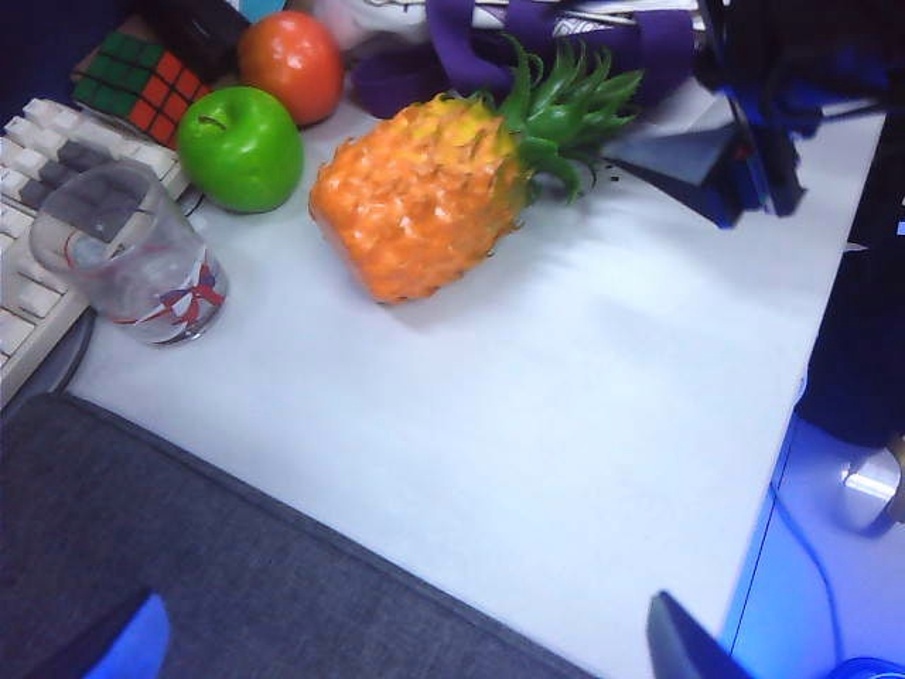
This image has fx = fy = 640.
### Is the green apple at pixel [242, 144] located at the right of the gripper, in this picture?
no

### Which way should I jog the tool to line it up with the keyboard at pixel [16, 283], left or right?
left

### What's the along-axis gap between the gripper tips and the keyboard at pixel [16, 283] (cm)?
30.4 centimetres

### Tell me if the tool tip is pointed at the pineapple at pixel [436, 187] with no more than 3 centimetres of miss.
yes

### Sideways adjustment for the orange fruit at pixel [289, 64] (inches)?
left: 4.5 inches

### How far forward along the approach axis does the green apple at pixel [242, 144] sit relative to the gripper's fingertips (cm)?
35.6 centimetres

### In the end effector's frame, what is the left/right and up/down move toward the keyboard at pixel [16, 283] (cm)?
left: 27.5 centimetres / down: 8.5 centimetres

